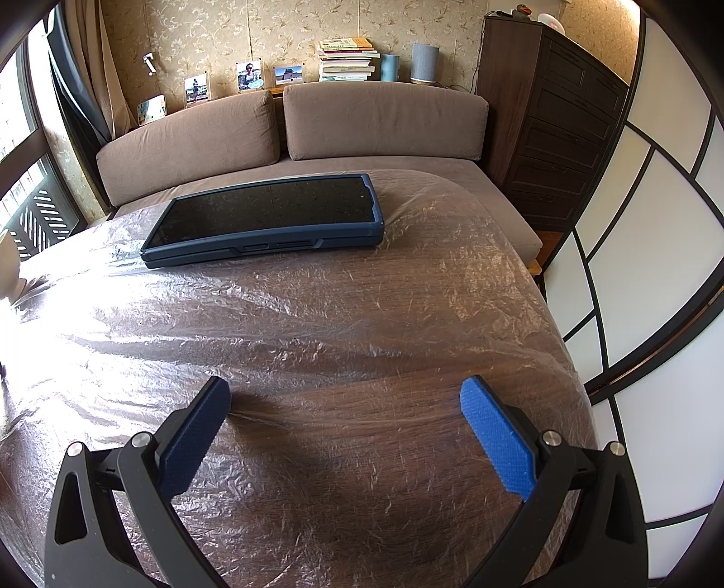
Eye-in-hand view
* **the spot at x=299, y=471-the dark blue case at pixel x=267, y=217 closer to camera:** spot at x=299, y=471
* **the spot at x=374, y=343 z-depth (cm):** 13.0
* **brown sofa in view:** Yep.
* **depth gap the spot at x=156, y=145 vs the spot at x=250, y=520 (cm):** 79.3
